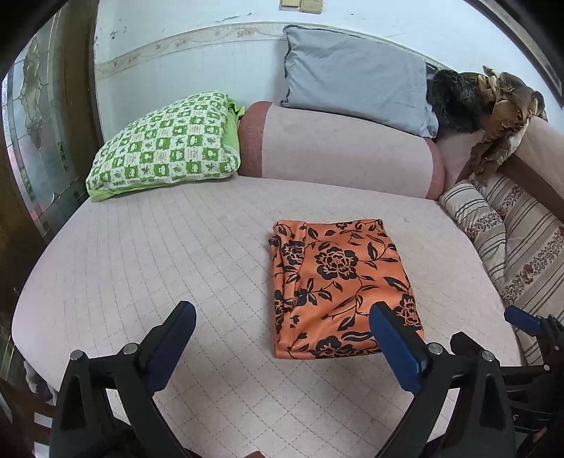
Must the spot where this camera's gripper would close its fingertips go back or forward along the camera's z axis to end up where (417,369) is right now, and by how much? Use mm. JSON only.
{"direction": "back", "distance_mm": 71}

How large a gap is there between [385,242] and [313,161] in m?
0.39

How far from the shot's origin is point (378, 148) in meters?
0.64

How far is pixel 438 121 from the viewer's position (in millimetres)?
657

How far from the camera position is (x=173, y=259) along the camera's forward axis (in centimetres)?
38.5

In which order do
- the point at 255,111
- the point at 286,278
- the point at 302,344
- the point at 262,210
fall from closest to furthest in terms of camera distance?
the point at 302,344
the point at 286,278
the point at 262,210
the point at 255,111

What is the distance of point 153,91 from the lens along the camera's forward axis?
72.7 cm

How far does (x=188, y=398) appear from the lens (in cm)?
20.2

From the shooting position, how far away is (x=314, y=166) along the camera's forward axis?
0.67 m

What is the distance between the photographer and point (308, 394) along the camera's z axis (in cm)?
22.5

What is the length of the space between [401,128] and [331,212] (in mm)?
504

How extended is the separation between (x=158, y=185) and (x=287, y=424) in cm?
64.7

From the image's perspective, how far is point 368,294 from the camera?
0.959ft

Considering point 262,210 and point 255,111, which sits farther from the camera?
point 255,111

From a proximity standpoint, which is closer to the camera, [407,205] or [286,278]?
[286,278]

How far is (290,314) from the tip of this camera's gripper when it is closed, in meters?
0.15

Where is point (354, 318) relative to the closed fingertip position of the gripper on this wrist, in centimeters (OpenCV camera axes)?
(9.8, 7.0, 13.7)

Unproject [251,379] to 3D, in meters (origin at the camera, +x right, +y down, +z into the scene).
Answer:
(-0.039, 0.178, 0.236)

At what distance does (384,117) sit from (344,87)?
0.18 meters

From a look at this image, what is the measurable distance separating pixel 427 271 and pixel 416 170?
44.4 cm

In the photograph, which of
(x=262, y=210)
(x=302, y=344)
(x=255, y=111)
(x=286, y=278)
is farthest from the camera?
(x=255, y=111)

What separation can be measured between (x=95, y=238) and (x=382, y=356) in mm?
663

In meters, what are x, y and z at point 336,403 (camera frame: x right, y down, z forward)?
(0.070, 0.209, 0.214)

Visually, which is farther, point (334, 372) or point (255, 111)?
point (255, 111)

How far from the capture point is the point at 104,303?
281mm

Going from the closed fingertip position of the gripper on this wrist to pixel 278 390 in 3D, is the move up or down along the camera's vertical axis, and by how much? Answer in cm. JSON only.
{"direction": "down", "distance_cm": 15.5}

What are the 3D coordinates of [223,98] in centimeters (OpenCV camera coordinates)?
(-21.1, -51.6, 64.2)
